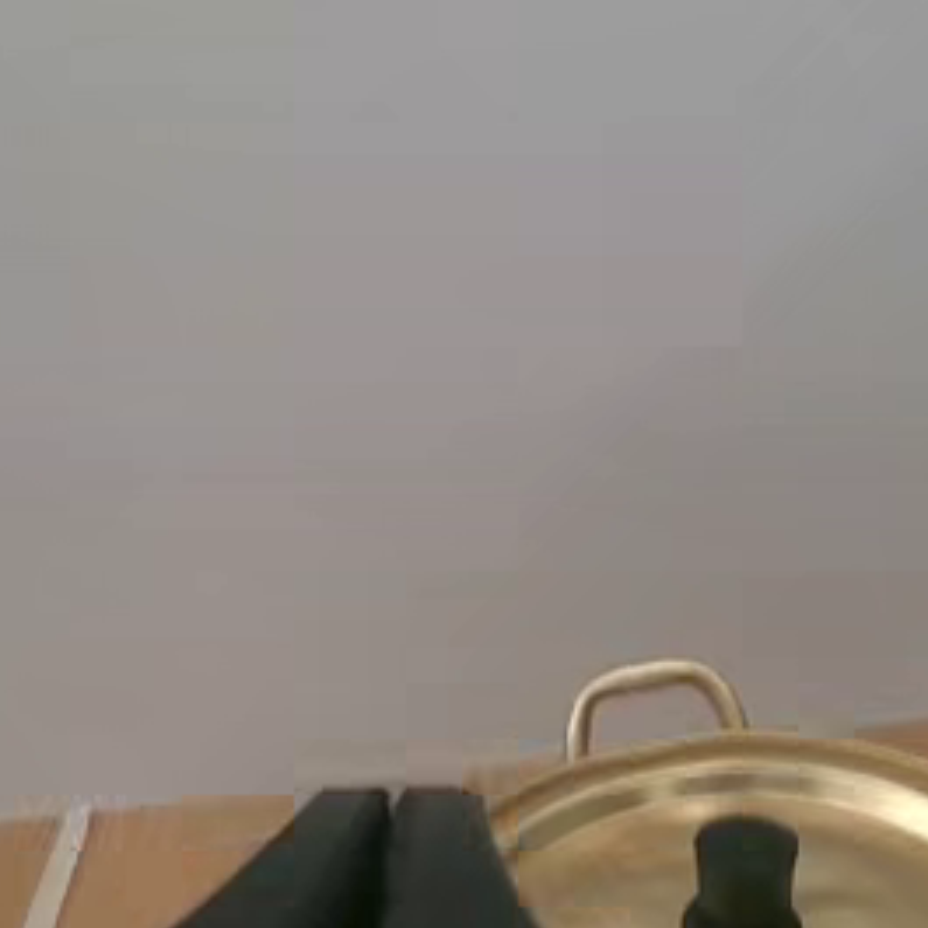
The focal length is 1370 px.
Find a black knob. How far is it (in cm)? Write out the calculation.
Position in the image: (740, 919)
Endpoints: (698, 891), (789, 891)
Apparent span = 789 − 698 = 91 px
True span ≈ 2.0 cm
Distance from the camera = focal length × true span ÷ apparent span = 1370 × 2.0 ÷ 91 = 30.1 cm
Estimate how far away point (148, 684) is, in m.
0.498
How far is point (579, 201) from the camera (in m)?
0.443
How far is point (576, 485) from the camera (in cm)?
48.3
